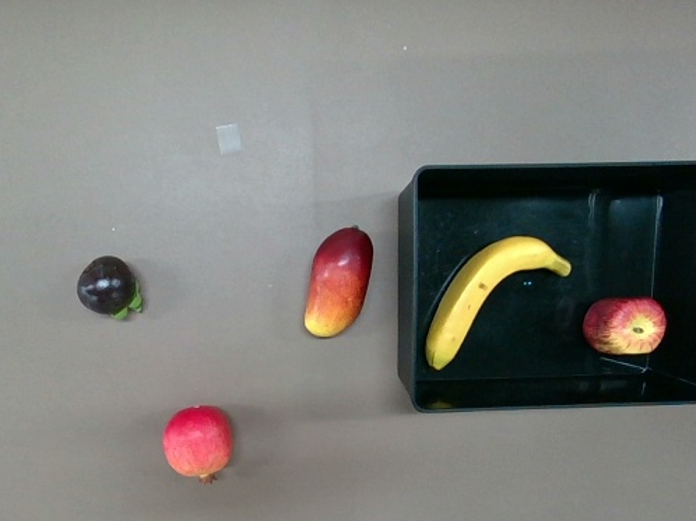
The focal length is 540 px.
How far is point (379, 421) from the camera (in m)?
0.646
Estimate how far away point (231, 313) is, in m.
0.623
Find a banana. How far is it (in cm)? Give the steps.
Pixel: (517, 253)
Endpoints: (428, 334), (547, 245)
Span in pixels = √((547 − 428)² + (334 − 245)²) = 149 px
Physical span ≈ 15.9 cm
Distance = focal length × physical span ÷ span in pixels = 540 × 15.9 ÷ 149 = 57.6 cm
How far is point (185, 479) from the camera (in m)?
0.652
